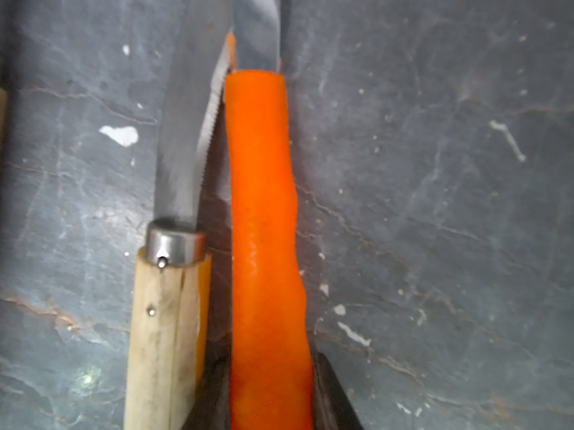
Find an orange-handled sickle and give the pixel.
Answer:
(263,228)

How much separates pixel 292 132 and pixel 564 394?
131 millimetres

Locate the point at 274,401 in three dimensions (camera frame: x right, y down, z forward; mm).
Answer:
(-4, 51, 78)

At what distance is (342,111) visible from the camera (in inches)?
3.15

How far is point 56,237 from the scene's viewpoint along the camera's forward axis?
0.278 feet

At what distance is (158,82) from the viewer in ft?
0.25

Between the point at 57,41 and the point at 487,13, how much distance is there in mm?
121

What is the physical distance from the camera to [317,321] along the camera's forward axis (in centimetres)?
9.3

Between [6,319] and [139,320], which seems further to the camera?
[6,319]

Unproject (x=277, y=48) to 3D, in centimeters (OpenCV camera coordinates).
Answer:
(-0.3, -4.2, 7.3)

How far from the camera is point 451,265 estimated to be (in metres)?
0.09

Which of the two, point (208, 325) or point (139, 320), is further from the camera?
point (208, 325)

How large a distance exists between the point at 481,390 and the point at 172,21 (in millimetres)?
153

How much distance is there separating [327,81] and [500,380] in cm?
11.4

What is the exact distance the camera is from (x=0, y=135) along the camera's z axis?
0.07 m

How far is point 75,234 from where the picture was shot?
8.5cm

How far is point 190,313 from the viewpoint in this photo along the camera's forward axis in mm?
71

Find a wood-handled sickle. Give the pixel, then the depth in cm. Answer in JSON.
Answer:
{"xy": [164, 331], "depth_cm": 7.0}
